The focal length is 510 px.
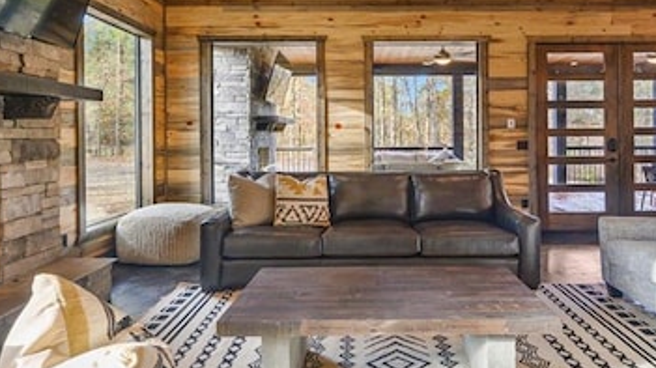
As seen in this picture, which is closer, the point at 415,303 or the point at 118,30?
the point at 415,303

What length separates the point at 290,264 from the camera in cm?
371

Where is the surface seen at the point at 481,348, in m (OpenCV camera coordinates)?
(0.66, 0.69, 2.20)

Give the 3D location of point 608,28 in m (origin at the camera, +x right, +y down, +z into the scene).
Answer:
(3.11, -1.71, 5.32)

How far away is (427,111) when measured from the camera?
1071cm

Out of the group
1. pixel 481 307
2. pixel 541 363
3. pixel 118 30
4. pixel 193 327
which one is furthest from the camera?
pixel 118 30

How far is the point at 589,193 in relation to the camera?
564 centimetres

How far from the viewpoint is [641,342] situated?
274cm

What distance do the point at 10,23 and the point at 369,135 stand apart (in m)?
3.56

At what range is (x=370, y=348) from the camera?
2825 millimetres

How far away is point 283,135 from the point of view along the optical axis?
9838 mm

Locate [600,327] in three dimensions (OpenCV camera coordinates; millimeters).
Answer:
(1607, 837, 2963)

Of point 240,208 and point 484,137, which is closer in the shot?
point 240,208

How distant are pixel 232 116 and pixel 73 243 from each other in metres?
2.81

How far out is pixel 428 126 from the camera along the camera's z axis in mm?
10741

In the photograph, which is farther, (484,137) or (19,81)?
(484,137)

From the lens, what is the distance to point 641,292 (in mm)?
3033

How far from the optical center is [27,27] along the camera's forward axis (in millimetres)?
3116

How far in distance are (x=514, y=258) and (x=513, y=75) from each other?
2681 mm

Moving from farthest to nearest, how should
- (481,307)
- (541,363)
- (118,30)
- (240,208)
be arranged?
1. (118,30)
2. (240,208)
3. (541,363)
4. (481,307)

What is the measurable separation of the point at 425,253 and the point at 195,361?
1.68m

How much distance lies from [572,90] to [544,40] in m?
0.67

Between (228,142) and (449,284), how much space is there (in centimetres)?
455
